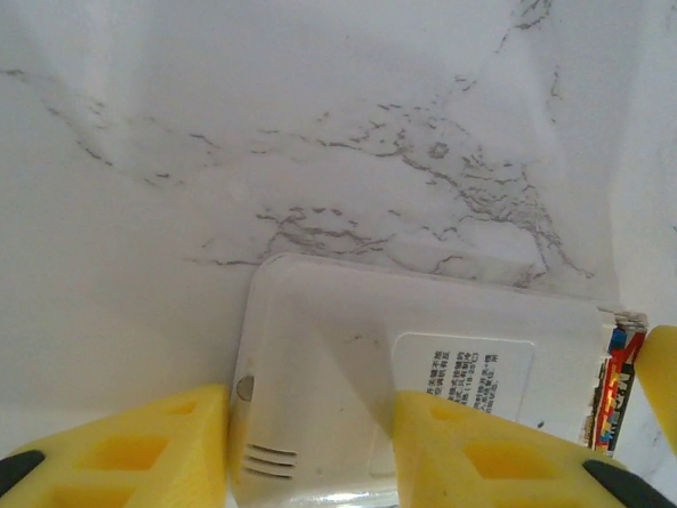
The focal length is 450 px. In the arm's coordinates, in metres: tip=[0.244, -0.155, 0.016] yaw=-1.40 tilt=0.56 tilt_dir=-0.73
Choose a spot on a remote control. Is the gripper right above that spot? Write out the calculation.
Remote control: pixel (404, 384)
Going straight down, the gripper lands at: (314, 411)
Error right in the picture ≈ 0.015 m
Error up in the picture ≈ 0.008 m
Picture right, in the arm's axes = (cos(yaw), sin(yaw)) = (cos(-1.40), sin(-1.40)) = (0.170, -0.985)
Picture up, in the arm's axes = (-sin(yaw), cos(yaw)) = (0.985, 0.170)
Move = error right × picture right + error up × picture up = 0.015 × (0.170, -0.985) + 0.008 × (0.985, 0.170) = (0.010, -0.013) m
New position = tip + move = (0.244, -0.155) + (0.010, -0.013) = (0.254, -0.168) m
Length of the move = √(0.010² + (-0.013)²) = 0.016 m
Lined up (within 0.02 m)? 0.016 < 0.02, so yes
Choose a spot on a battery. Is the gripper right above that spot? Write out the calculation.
Battery: pixel (612, 394)
Going straight down, the gripper lands at: (314, 411)
Error right in the picture ≈ 0.092 m
Error up in the picture ≈ -0.012 m, ignoring height (the point only appears above the landing spot because of the viewpoint)
Picture right, in the arm's axes = (cos(yaw), sin(yaw)) = (cos(-1.40), sin(-1.40)) = (0.170, -0.985)
Picture up, in the arm's axes = (-sin(yaw), cos(yaw)) = (0.985, 0.170)
Move = error right × picture right + error up × picture up = 0.092 × (0.170, -0.985) + (-0.012) × (0.985, 0.170) = (0.004, -0.093) m
New position = tip + move = (0.244, -0.155) + (0.004, -0.093) = (0.248, -0.248) m
Length of the move = √(0.004² + (-0.093)²) = 0.093 m
Lined up (within 0.02 m)? 0.093 ≥ 0.02, so no
